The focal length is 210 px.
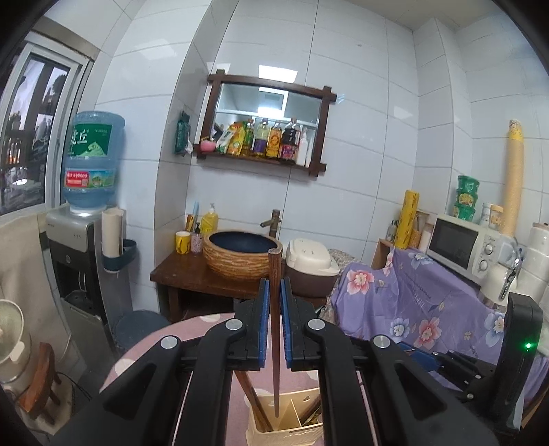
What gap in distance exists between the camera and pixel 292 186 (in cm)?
121.4

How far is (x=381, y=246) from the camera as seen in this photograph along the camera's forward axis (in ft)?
4.29

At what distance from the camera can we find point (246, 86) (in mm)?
1052

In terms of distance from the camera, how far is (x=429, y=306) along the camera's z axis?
737 millimetres

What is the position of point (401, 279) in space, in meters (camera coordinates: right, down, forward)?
(0.710, 0.276, 1.011)

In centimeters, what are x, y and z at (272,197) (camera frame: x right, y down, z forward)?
(-1.3, -19.5, 122.1)

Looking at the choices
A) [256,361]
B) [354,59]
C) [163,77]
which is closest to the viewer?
[256,361]

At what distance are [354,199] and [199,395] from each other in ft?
4.42

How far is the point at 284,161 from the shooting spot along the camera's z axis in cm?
107.5

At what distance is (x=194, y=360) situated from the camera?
0.198 feet

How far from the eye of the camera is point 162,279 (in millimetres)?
801

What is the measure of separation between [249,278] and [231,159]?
2.244 feet

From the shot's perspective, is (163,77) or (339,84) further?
(339,84)

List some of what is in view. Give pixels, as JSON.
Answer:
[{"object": "cream utensil caddy", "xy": [285, 431]}, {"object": "dark wooden chopstick", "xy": [275, 326]}]

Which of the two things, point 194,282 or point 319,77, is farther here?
point 319,77

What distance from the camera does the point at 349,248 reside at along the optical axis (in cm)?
133.8

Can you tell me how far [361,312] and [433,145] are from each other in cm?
115.3

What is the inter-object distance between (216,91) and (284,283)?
4.212 ft
